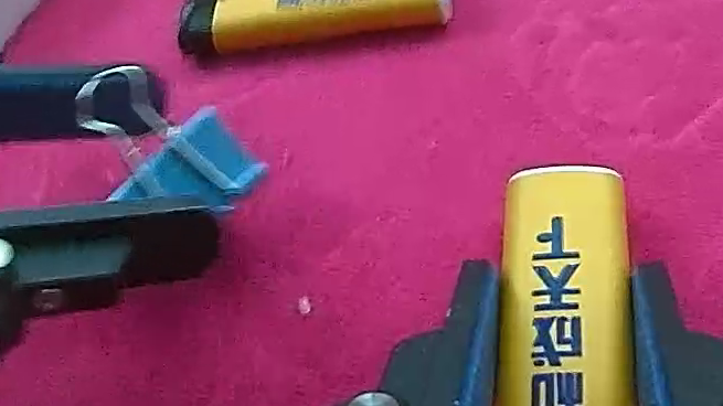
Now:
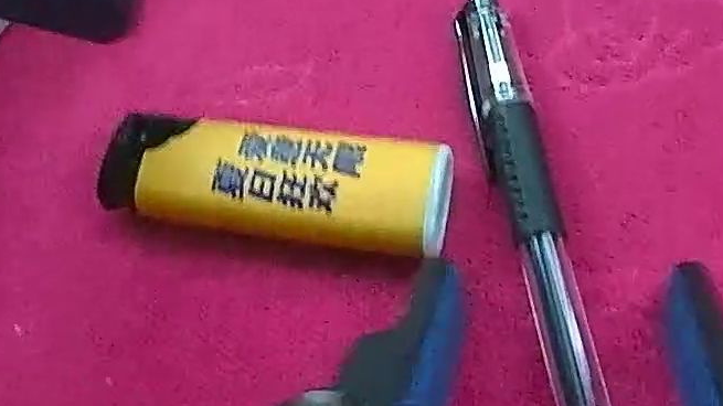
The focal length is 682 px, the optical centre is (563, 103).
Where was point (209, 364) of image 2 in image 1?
[297, 128]
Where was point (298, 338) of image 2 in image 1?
[364, 88]
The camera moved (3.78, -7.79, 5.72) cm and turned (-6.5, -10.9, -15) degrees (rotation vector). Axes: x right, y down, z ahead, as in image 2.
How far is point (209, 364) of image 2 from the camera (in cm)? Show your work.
Match in image 1: (297, 128)
Lens distortion: too large to triangulate
Estimated depth ≈ 11.5 cm
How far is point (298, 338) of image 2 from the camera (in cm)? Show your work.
Match in image 1: (364, 88)
Lens distortion: too large to triangulate
Estimated depth ≈ 11.9 cm
